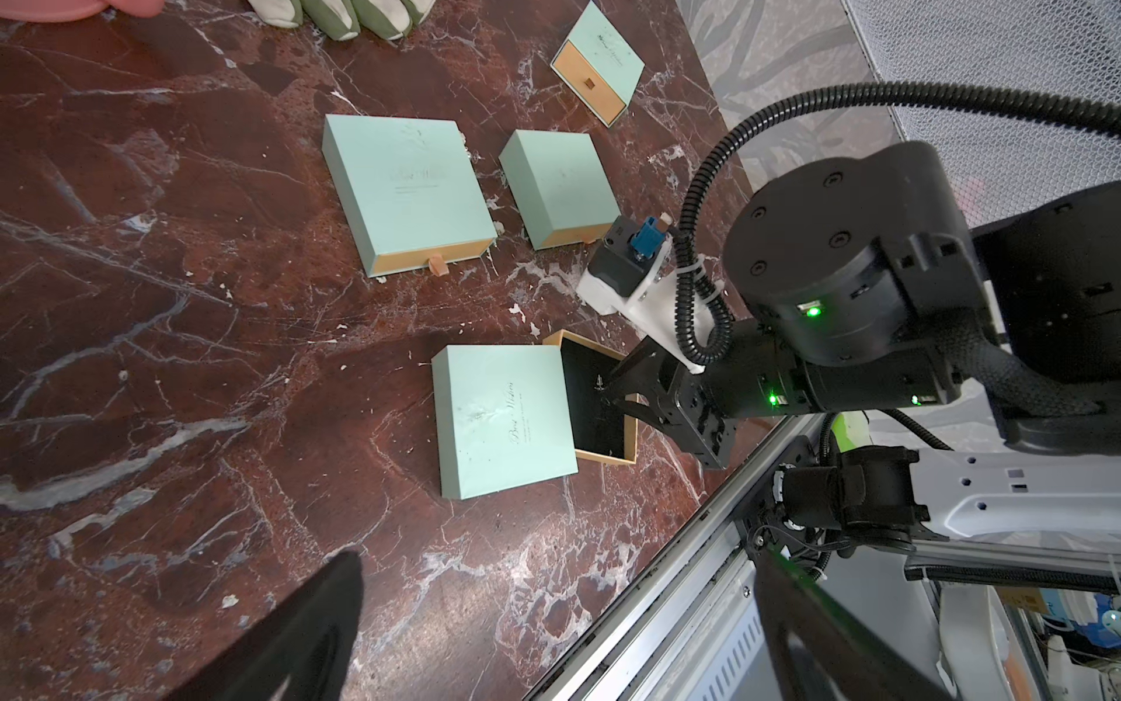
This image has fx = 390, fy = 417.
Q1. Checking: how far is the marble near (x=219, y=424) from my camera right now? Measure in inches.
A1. approximately 8.4 inches

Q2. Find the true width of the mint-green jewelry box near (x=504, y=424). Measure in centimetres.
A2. approximately 9.5 centimetres

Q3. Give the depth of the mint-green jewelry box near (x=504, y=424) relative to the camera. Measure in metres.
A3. approximately 0.268 metres

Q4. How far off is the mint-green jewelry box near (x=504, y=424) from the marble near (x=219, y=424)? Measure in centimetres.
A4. approximately 15.8 centimetres

